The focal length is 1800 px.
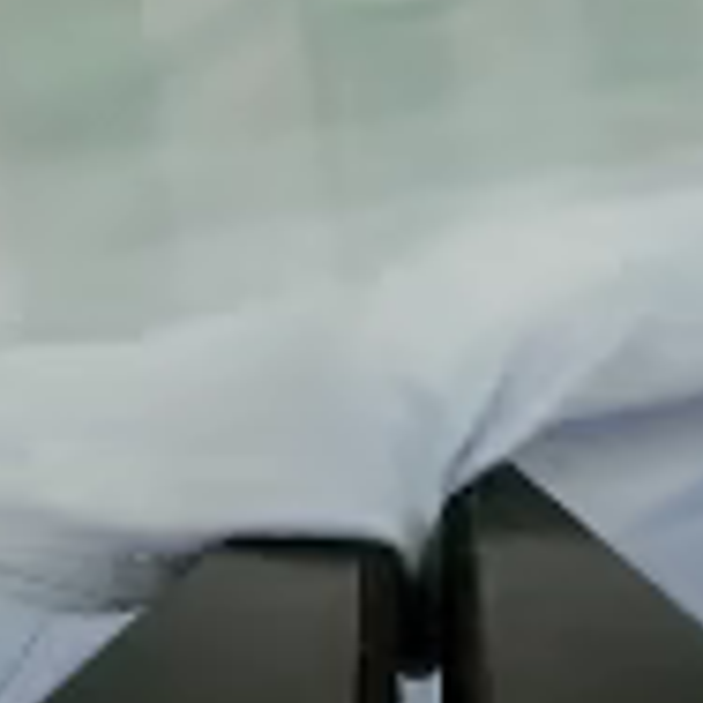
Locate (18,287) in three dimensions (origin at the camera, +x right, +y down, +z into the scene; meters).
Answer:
(-0.071, -0.014, 0.389)

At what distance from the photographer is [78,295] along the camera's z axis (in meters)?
0.40

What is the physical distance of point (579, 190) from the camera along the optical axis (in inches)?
17.76

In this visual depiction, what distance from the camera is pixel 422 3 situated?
1.426ft

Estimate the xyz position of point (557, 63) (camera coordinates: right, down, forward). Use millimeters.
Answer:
(52, -73, 450)

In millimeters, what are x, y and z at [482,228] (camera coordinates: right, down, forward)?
(32, -30, 438)

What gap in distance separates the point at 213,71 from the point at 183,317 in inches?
2.25

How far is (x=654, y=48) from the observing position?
1.518ft

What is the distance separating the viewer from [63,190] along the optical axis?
395mm

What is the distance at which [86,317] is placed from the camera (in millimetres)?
395

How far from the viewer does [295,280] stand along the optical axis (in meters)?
0.42

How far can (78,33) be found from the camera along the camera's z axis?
1.307 ft

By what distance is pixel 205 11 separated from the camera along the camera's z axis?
0.41 meters
